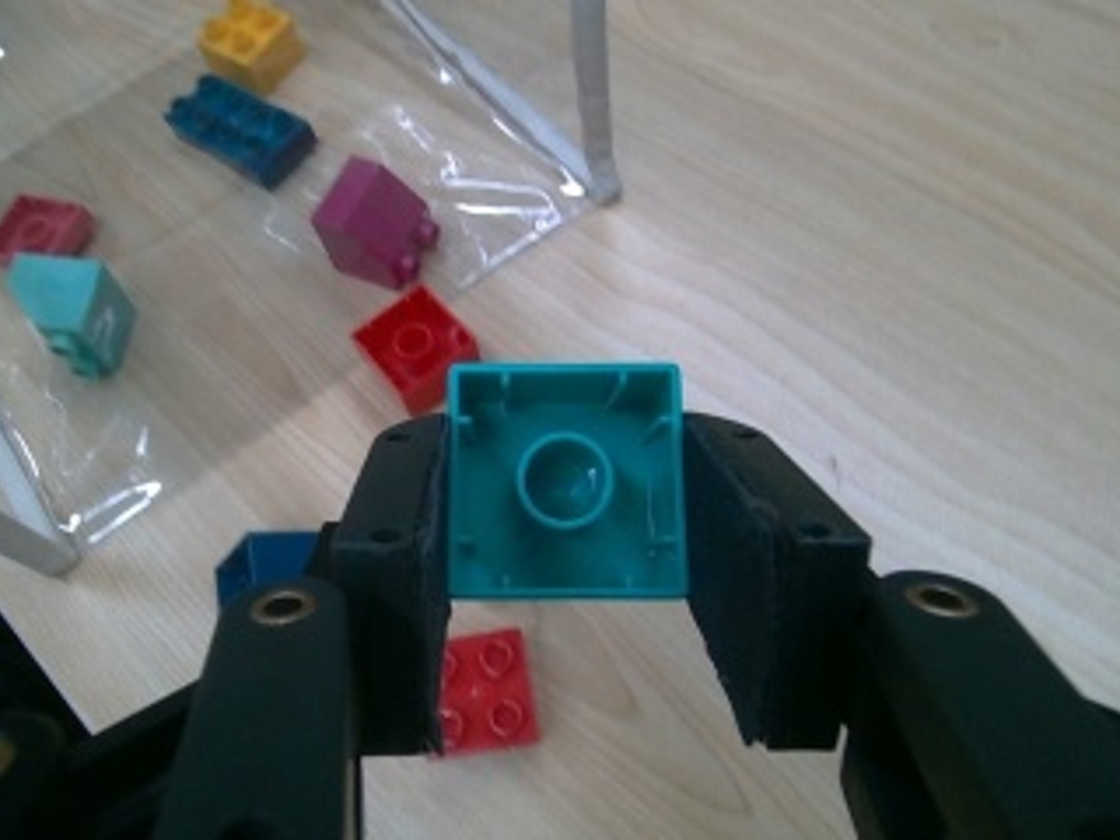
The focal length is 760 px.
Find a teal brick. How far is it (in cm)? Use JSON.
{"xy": [565, 481], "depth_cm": 10.9}
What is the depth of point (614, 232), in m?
0.29
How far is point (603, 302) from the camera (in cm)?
27.9
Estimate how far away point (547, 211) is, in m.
0.30
